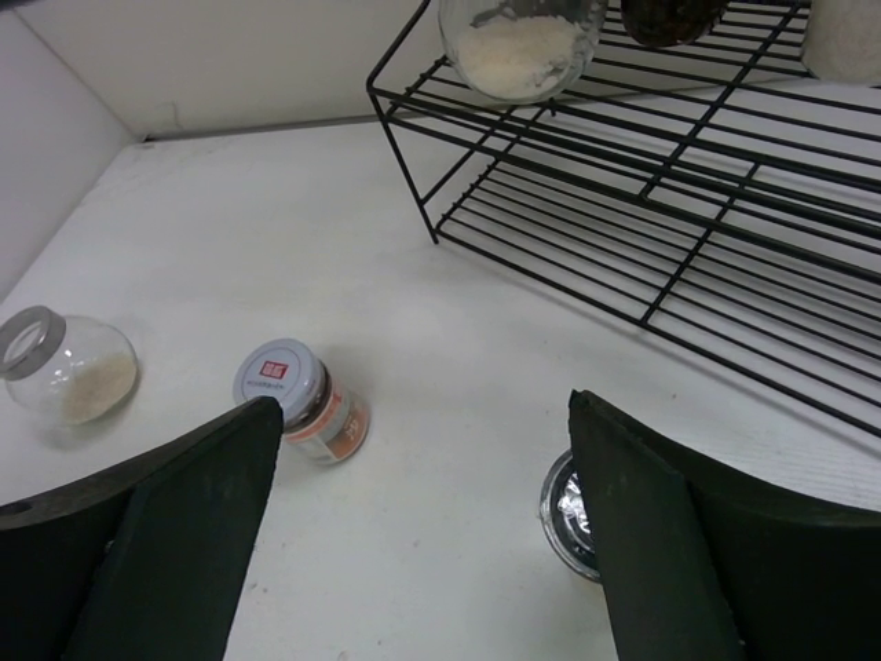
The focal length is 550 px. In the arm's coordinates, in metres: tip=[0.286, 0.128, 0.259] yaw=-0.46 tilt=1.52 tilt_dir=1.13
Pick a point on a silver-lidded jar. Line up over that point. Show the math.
Silver-lidded jar: at (560, 508)
Where the gripper would land: (556, 590)
Offset right in the picture ≈ 0.022 m
Offset up in the picture ≈ 0.004 m
Picture right, in the arm's axes = (cos(yaw), sin(yaw)) = (cos(-0.46), sin(-0.46)) = (0.896, -0.444)
Picture up, in the arm's axes = (-sin(yaw), cos(yaw)) = (0.444, 0.896)
Move = offset right × picture right + offset up × picture up = 0.022 × (0.896, -0.444) + 0.004 × (0.444, 0.896) = (0.021, -0.006) m
Goal = tip + move = (0.286, 0.128) + (0.021, -0.006) = (0.307, 0.122) m
Distance to move = √(0.021² + (-0.006)²) = 0.022 m
Already lined up (within 0.02 m)? 0.022 ≥ 0.02, so no
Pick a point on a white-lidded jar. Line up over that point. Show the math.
White-lidded jar: at (325, 416)
Where the gripper would land: (556, 590)
Offset right in the picture ≈ -0.136 m
Offset up in the picture ≈ 0.109 m
Picture right, in the arm's axes = (cos(yaw), sin(yaw)) = (cos(-0.46), sin(-0.46)) = (0.896, -0.444)
Picture up, in the arm's axes = (-sin(yaw), cos(yaw)) = (0.444, 0.896)
Move = offset right × picture right + offset up × picture up = -0.136 × (0.896, -0.444) + 0.109 × (0.444, 0.896) = (-0.073, 0.158) m
Goal = tip + move = (0.286, 0.128) + (-0.073, 0.158) = (0.213, 0.286) m
Distance to move = √((-0.073)² + 0.158²) = 0.174 m
Already lined up (within 0.02 m)? 0.174 ≥ 0.02, so no
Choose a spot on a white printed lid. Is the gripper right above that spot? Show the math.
White printed lid: at (282, 371)
Where the gripper would land: (556, 590)
Offset right in the picture ≈ -0.152 m
Offset up in the picture ≈ 0.127 m
Picture right, in the arm's axes = (cos(yaw), sin(yaw)) = (cos(-0.46), sin(-0.46)) = (0.896, -0.444)
Picture up, in the arm's axes = (-sin(yaw), cos(yaw)) = (0.444, 0.896)
Move = offset right × picture right + offset up × picture up = -0.152 × (0.896, -0.444) + 0.127 × (0.444, 0.896) = (-0.080, 0.181) m
Goal = tip + move = (0.286, 0.128) + (-0.080, 0.181) = (0.206, 0.309) m
Distance to move = √((-0.080)² + 0.181²) = 0.198 m
Lined up (within 0.02 m)? 0.198 ≥ 0.02, so no
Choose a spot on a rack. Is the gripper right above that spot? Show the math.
Rack: at (730, 157)
Where the gripper would land: (556, 590)
Offset right in the picture ≈ 0.196 m
Offset up in the picture ≈ 0.330 m
Picture right, in the arm's axes = (cos(yaw), sin(yaw)) = (cos(-0.46), sin(-0.46)) = (0.896, -0.444)
Picture up, in the arm's axes = (-sin(yaw), cos(yaw)) = (0.444, 0.896)
Move = offset right × picture right + offset up × picture up = 0.196 × (0.896, -0.444) + 0.330 × (0.444, 0.896) = (0.322, 0.209) m
Goal = tip + move = (0.286, 0.128) + (0.322, 0.209) = (0.608, 0.337) m
Distance to move = √(0.322² + 0.209²) = 0.384 m
Lined up (within 0.02 m)? 0.384 ≥ 0.02, so no
